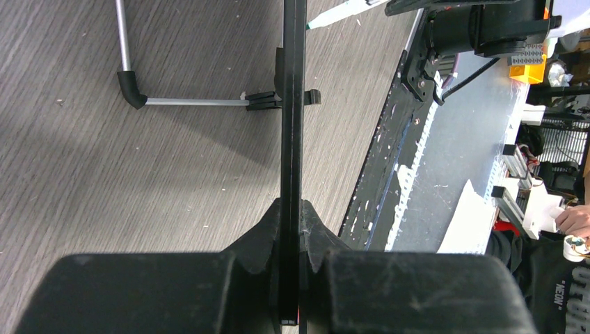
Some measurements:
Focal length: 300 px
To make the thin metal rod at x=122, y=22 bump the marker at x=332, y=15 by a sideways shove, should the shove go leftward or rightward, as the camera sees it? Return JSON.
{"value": "rightward"}
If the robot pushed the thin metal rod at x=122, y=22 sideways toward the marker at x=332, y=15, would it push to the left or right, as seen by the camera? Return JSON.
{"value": "right"}
